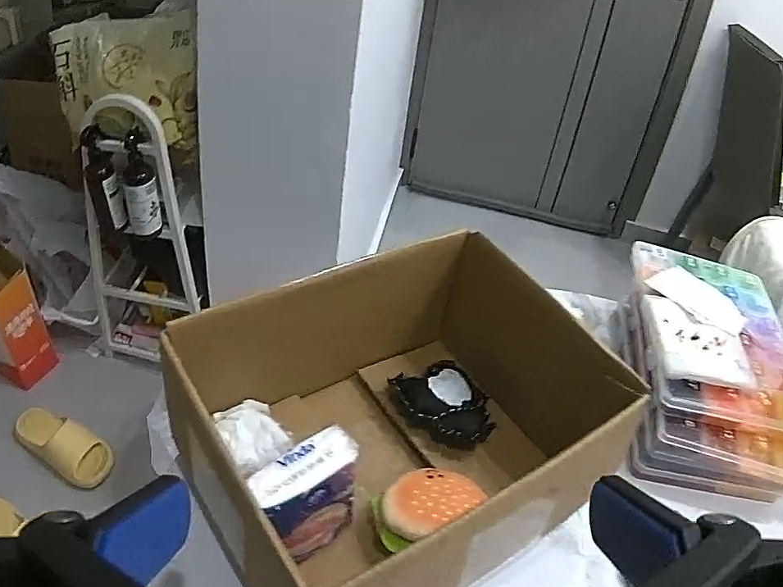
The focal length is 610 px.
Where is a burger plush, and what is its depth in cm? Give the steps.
Location: (430, 507)
Opposite edges: (376, 528), (465, 476)
Apparent span = sqrt((465 - 376)**2 + (528 - 476)**2) = 103 px
Real span ~ 5.4 cm
Depth = focal length * real span / apparent span = 610 * 5.4 / 103 = 32.0 cm
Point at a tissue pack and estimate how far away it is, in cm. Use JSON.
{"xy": [308, 486], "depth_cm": 25.2}
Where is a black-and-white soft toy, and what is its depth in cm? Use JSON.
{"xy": [441, 400], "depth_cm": 36.5}
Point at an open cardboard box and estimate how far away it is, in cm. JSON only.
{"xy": [530, 445], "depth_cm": 38.2}
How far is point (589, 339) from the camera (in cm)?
32.2
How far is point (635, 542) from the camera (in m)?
0.111
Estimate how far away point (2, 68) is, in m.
1.244
